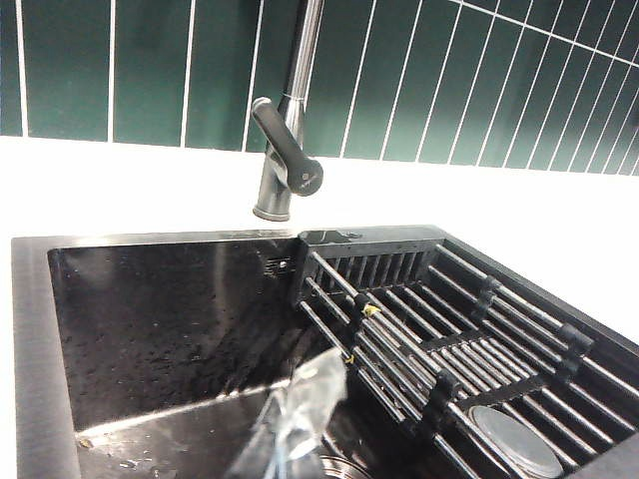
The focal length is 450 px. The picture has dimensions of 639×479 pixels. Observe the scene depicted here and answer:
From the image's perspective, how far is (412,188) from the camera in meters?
0.748

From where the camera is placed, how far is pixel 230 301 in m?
0.485

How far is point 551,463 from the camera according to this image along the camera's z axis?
0.339 metres

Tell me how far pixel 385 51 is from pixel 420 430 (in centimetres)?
49.0

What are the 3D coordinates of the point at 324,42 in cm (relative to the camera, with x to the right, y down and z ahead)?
(-0.4, -25.0, 57.3)

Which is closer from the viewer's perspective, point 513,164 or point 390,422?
point 390,422

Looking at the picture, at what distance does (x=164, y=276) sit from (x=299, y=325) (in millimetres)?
182

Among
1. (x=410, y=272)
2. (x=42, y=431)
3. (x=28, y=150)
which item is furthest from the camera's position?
(x=410, y=272)

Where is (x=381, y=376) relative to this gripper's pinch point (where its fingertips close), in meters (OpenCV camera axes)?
(0.057, 0.083, 0.307)

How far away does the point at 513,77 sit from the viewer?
779 mm

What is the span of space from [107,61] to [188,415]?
15.09 inches

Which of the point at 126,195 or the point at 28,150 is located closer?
the point at 28,150

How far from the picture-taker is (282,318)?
1.750ft

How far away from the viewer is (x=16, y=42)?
417 millimetres

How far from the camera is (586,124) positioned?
953 mm

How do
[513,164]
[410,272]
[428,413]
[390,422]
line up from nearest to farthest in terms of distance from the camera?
[428,413] → [390,422] → [410,272] → [513,164]

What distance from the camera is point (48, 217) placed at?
1.432 feet

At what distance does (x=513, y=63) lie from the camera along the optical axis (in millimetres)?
764

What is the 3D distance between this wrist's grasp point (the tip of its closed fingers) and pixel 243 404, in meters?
0.474

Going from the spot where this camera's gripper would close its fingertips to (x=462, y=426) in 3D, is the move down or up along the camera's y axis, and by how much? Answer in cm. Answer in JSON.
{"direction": "down", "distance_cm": 9.4}

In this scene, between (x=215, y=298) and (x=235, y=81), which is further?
(x=235, y=81)

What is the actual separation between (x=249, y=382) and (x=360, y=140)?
37.1 cm

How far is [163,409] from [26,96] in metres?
0.348

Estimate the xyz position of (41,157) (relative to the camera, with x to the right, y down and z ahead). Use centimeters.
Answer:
(-29.1, -8.5, 46.2)

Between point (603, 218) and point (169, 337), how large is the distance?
2.815 feet

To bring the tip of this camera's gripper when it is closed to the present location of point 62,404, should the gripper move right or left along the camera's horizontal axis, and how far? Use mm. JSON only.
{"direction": "left", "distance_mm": 127}

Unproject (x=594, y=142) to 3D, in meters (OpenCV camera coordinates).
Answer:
(0.584, -0.216, 0.999)
